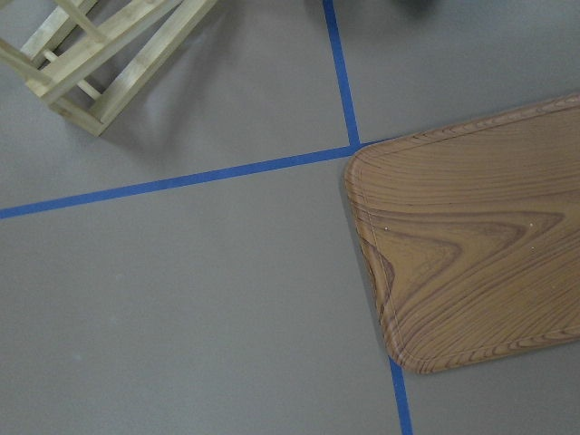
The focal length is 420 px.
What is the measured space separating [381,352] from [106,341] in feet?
0.877

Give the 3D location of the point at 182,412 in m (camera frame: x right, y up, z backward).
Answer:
(-0.104, -0.185, -0.404)

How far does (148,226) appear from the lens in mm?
423

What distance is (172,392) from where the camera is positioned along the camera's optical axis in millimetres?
407

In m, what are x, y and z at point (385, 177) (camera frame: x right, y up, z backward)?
(0.089, 0.040, -0.396)

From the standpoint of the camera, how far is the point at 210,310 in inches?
16.17

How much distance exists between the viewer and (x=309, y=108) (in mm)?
420

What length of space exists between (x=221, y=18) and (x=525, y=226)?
36.0 cm

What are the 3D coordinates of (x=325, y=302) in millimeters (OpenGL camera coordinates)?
(34, -78, -402)

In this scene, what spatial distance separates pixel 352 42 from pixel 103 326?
0.377 m

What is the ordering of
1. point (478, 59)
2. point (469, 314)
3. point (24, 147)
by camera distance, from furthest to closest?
point (24, 147), point (478, 59), point (469, 314)

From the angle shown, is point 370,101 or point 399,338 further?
point 370,101

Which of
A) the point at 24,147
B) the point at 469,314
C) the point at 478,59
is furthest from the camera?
the point at 24,147

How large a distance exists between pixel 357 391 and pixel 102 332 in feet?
0.833

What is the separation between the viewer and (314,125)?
418 millimetres

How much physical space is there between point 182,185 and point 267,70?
0.475 feet

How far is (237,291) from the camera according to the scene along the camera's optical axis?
410mm

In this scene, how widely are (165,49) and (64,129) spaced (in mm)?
135

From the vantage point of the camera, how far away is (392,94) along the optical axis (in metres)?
0.414

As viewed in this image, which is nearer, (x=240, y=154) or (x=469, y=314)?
(x=469, y=314)

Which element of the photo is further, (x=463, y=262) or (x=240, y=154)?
(x=240, y=154)

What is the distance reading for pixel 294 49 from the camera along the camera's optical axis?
427mm

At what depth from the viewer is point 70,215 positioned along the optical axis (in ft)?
1.412
